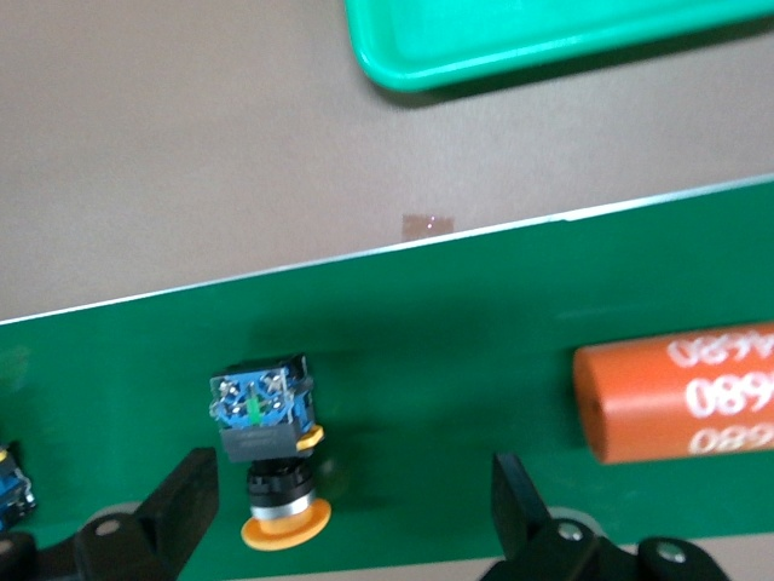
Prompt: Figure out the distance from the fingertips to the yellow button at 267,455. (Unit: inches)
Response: 1.8 in.

